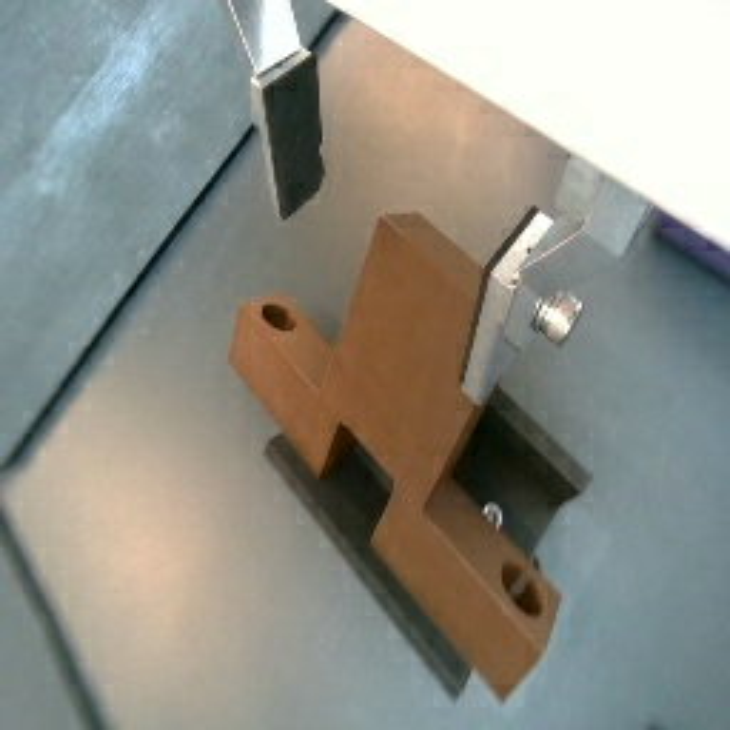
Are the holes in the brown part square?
No, they're round.

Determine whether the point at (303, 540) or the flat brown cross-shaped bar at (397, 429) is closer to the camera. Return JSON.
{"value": "flat brown cross-shaped bar at (397, 429)"}

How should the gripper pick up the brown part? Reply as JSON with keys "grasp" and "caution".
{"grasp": "close the fingers on opposite sides of the wide middle section", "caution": "lift slowly so it doesn't catch on the dark piece"}

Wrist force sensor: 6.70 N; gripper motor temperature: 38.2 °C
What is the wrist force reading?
The wrist force sensor reads 6.70 N.

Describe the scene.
A two-fingered gripper with dark pads is open around a brown part. The part lies across a dark channel-like piece on a grey, metallic-looking surface. A white shape fills the upper right corner.

